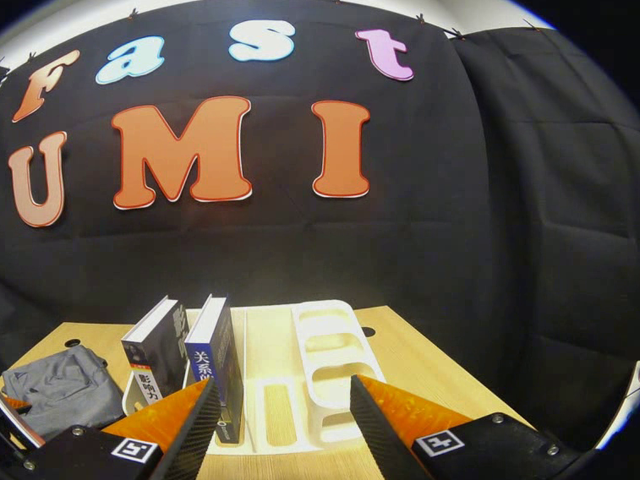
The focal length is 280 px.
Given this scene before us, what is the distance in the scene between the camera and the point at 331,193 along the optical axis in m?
0.663

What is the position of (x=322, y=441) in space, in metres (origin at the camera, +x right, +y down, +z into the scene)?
(0.018, 0.309, 0.270)

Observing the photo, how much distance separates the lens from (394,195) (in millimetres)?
707

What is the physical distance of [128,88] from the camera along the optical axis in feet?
1.481

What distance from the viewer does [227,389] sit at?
283 mm

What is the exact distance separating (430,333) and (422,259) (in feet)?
1.114

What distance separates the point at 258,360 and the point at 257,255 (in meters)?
0.303

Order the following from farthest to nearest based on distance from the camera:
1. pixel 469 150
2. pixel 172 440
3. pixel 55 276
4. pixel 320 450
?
pixel 469 150 → pixel 55 276 → pixel 320 450 → pixel 172 440

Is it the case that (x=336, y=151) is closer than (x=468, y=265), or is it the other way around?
(x=336, y=151)

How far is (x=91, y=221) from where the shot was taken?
50.8 cm

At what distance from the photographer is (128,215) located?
53.8cm

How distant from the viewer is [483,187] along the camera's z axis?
2.546ft

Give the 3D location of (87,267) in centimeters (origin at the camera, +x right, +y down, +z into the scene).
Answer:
(-63.2, 6.9, 52.9)

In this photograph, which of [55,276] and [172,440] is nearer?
[172,440]

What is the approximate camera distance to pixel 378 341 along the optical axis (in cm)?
60.6

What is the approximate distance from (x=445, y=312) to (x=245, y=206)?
77.6 cm

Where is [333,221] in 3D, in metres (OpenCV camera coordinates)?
(0.035, -0.053, 0.685)

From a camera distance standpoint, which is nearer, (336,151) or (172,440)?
(172,440)

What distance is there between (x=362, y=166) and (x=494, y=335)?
0.964m

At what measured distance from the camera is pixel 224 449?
261 millimetres

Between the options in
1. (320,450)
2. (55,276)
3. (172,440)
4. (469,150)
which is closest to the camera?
(172,440)

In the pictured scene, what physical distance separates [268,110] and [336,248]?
0.434 m

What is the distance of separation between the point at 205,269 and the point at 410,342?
0.558 metres
